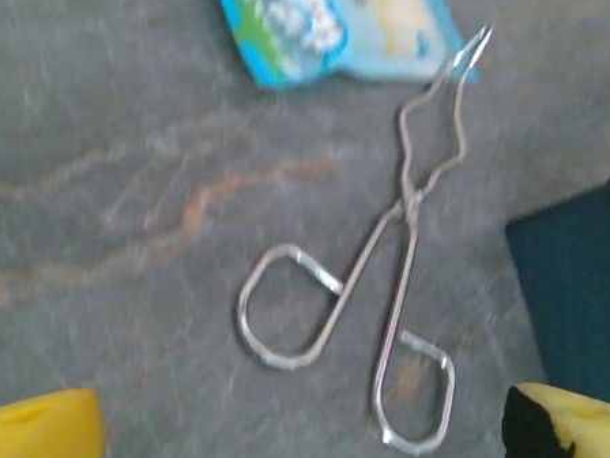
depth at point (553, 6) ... 17.0 inches
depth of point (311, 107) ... 9.9 inches
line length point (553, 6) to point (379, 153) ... 10.8 inches
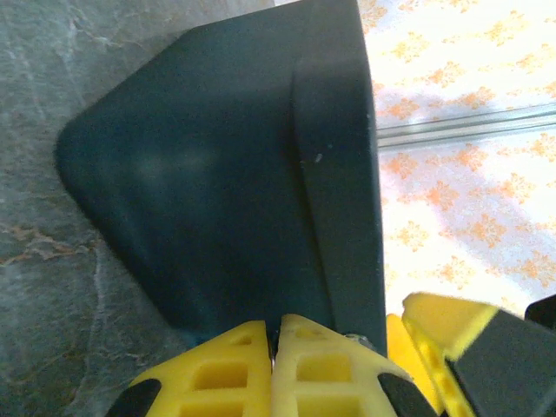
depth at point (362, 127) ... 2.5 inches
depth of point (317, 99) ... 2.5 inches
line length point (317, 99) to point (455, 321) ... 5.2 inches
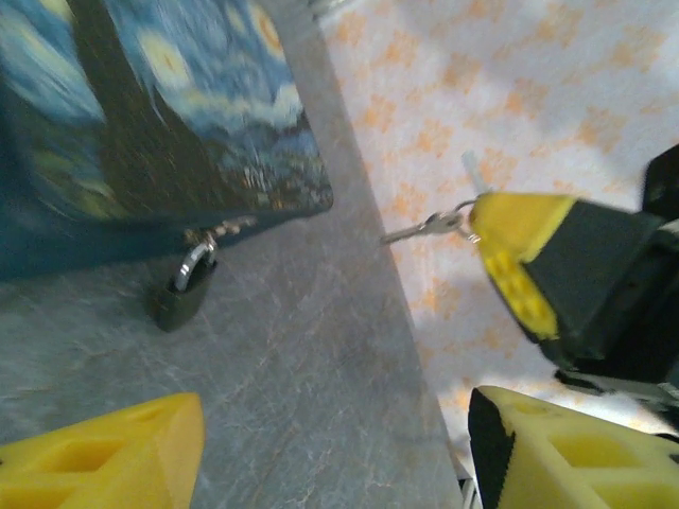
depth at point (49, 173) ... 4.0 inches
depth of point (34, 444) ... 2.7 inches
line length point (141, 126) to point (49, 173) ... 1.5 inches
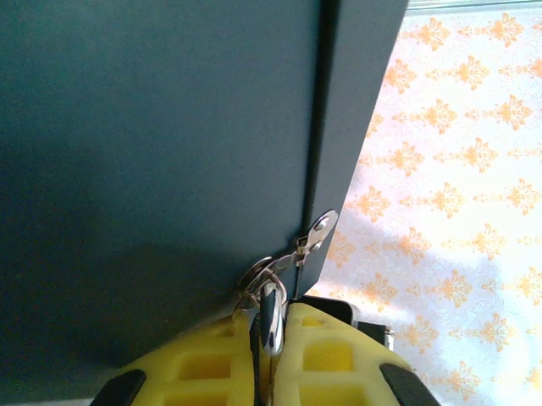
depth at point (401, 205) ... 21.3 inches
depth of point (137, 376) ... 2.4 inches
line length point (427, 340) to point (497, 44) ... 20.0 inches
